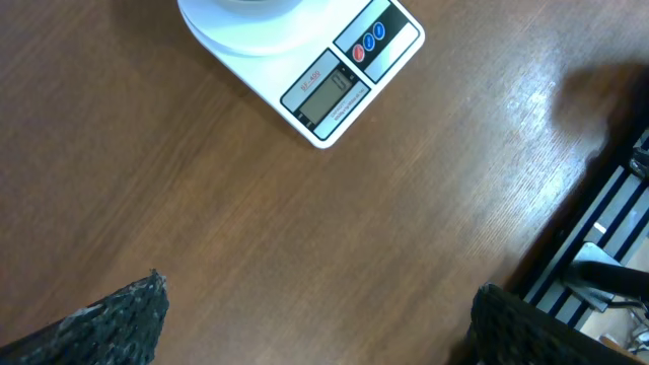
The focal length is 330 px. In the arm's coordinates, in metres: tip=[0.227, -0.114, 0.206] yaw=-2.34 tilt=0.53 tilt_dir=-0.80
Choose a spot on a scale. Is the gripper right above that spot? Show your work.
Scale: at (316, 52)
Spot straight below the gripper: (319, 235)
Offset right in the image ≈ -0.004 m
Offset up in the image ≈ 0.167 m
Image right, in the arm's axes = (cos(yaw), sin(yaw)) = (cos(-2.34), sin(-2.34)) = (-0.696, -0.718)
Image up, in the arm's axes = (-sin(yaw), cos(yaw)) = (0.718, -0.696)
Move = offset right · image right + offset up · image up = -0.004 · (-0.696, -0.718) + 0.167 · (0.718, -0.696) = (0.123, -0.113) m
New position = tip + move = (0.227, -0.114) + (0.123, -0.113) = (0.350, -0.227) m
Length of the move = √(0.123² + (-0.113)²) = 0.167 m
Lined up (within 0.02 m)? 0.167 ≥ 0.02, so no
